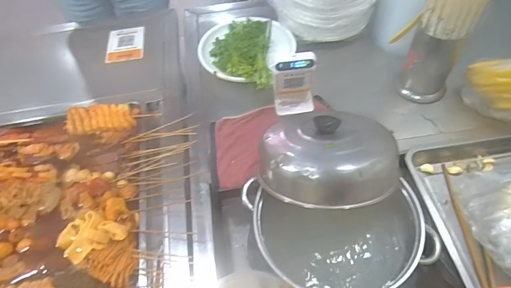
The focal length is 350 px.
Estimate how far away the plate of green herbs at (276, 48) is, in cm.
90.4
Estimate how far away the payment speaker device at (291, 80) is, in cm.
76.2
